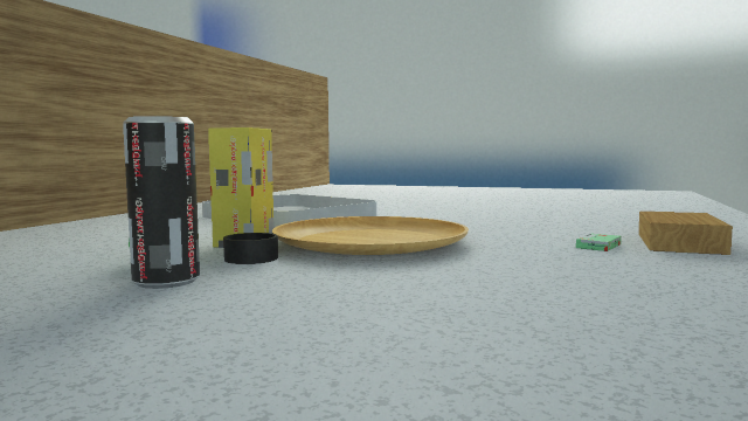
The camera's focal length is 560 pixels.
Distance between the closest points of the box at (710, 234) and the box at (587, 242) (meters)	0.025 meters
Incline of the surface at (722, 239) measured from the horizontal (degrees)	90°
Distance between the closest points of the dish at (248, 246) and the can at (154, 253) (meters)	0.054 meters
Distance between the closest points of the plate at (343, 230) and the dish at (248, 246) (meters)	0.008 meters
